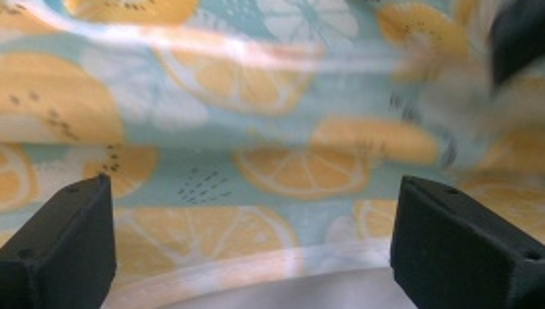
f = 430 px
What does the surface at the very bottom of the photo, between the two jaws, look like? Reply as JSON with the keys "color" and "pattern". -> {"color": "pale grey", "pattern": "plain"}
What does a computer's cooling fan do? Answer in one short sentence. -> It moves air through the computer to carry heat away from its parts.
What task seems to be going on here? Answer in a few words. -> Probably handling or folding cloth
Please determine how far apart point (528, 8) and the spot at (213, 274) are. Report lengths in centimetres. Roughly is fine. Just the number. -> 11
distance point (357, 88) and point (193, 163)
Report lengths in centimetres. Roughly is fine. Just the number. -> 7
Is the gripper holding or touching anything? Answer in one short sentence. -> The gripper's jaws are open around patterned fabric, but it isn't clear whether they are touching it.
